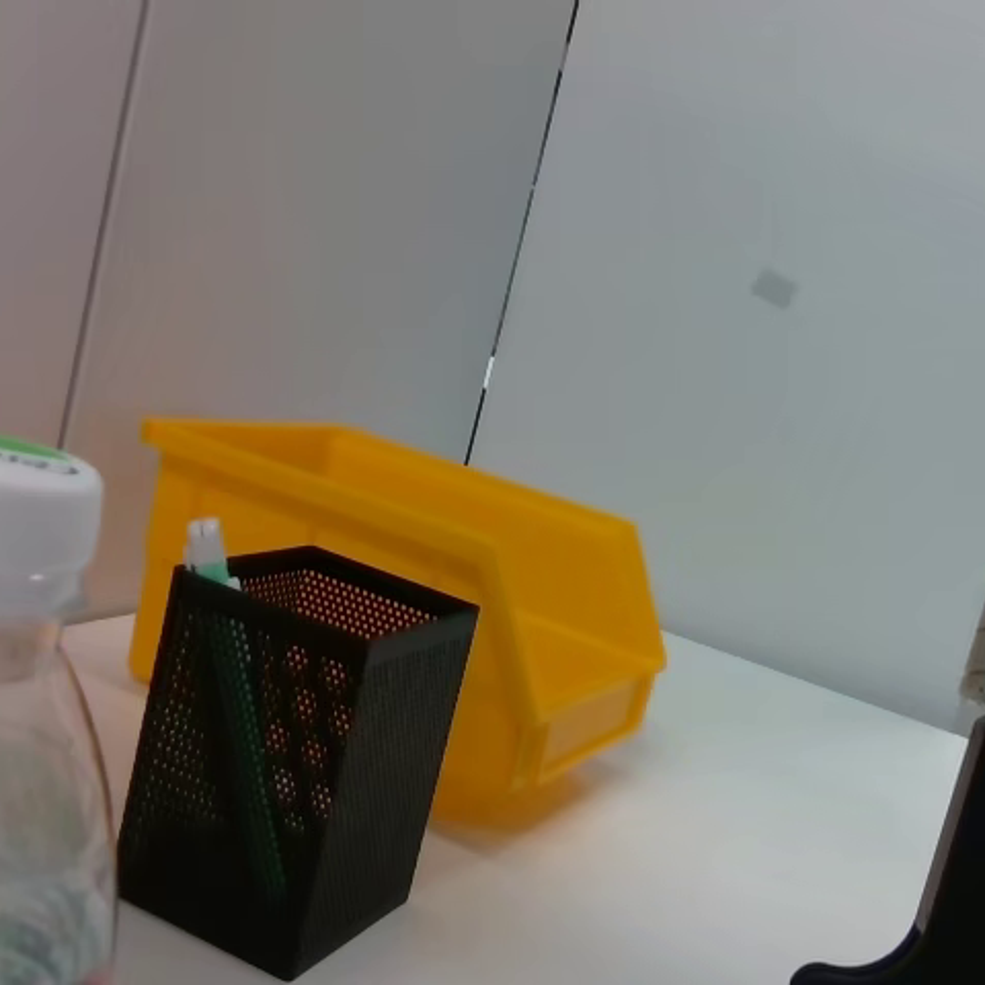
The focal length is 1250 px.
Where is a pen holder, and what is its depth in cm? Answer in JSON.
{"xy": [286, 789], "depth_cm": 37.2}
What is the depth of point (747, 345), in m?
0.897
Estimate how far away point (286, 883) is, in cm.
37.4
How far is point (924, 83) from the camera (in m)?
0.849
